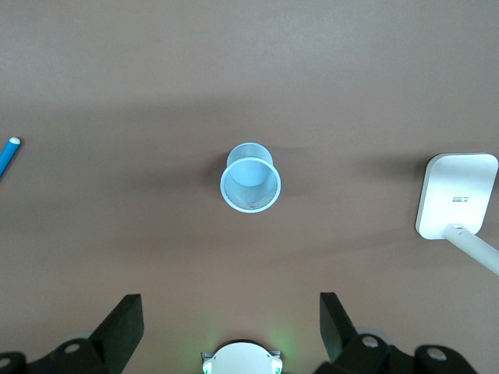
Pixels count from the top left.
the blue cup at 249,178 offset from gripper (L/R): Right by 0.5 inches.
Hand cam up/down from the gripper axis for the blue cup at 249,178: Up.
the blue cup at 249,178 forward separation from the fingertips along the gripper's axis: 15.1 inches.
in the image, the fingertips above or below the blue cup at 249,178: Below.
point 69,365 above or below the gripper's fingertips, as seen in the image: Below.
